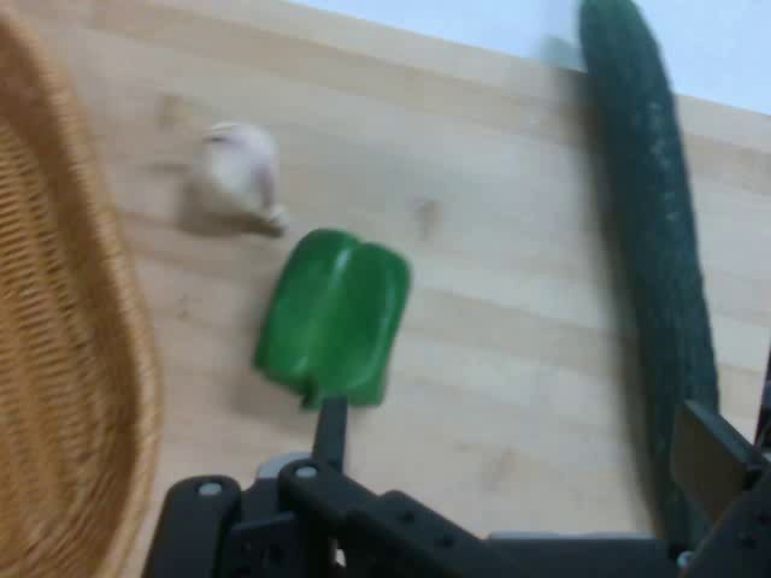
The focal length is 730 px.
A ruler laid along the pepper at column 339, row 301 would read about 8.4 cm.
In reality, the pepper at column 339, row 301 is 5.7 cm wide.
